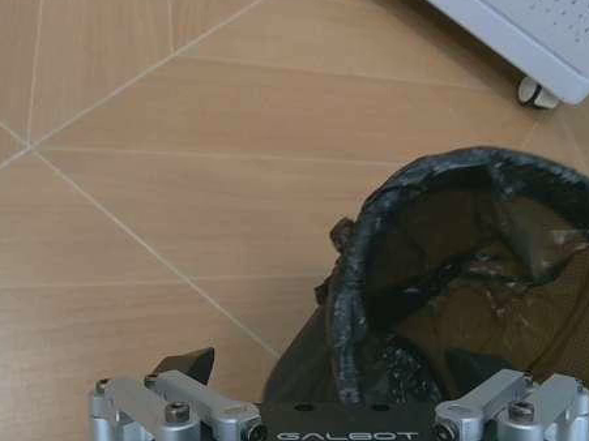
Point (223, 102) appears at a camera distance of 609 mm.
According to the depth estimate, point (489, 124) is 720 mm from the camera.
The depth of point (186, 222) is 515 mm.
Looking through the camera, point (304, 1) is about 743 mm away.
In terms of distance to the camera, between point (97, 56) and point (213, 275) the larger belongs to point (97, 56).
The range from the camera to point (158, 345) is 447 mm.
